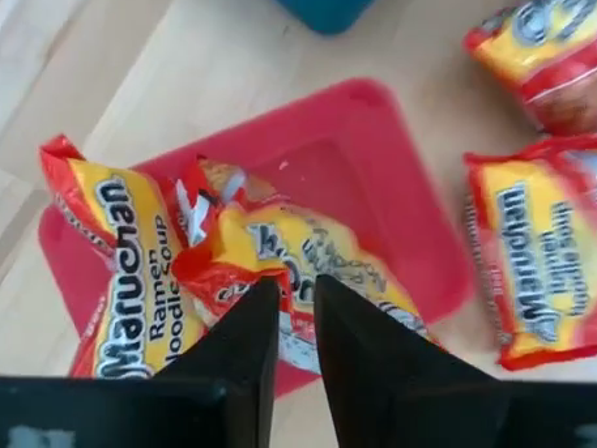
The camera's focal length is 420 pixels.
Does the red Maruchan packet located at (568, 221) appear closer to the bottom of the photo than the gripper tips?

no

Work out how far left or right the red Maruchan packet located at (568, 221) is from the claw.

6.7 in right

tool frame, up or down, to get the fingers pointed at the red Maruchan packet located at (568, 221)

down

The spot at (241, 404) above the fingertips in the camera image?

no

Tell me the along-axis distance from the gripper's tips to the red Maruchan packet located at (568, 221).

approximately 5.1 in

